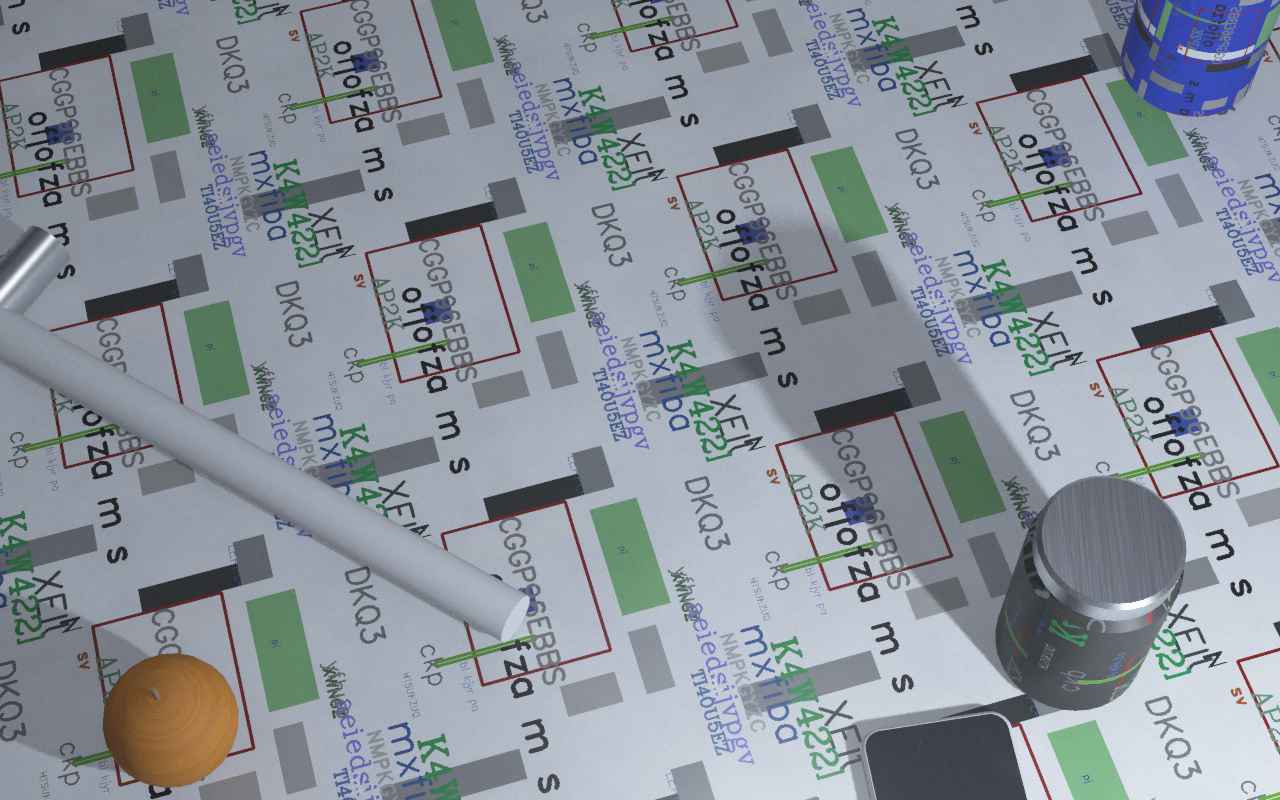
The distance between the camera and the jar at (1090, 592) comes out to 86.1 centimeters.
Measured from the camera, pixel (1042, 450) is 102.5 centimeters away.
Measured point to point, the jar at (1090, 592) and pixel (1058, 606) are 2.0 centimeters apart.
The estimated depth of pixel (1194, 537) from the camera is 100.0 centimeters.
The depth of pixel (968, 139) is 112.0 centimeters.
The distance between the lens and pixel (57, 190) is 111.1 centimeters.
Pixel (1058, 606) appears at a camera distance of 87.7 centimeters.
